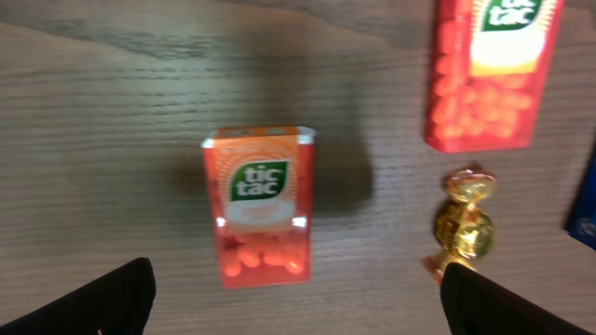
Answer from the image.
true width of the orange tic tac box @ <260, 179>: 3.8 cm.
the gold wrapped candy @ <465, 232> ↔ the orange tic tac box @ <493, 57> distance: 7.1 cm.
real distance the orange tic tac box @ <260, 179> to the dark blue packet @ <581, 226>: 15.2 cm.
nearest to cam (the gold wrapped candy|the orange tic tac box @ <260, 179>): The orange tic tac box.
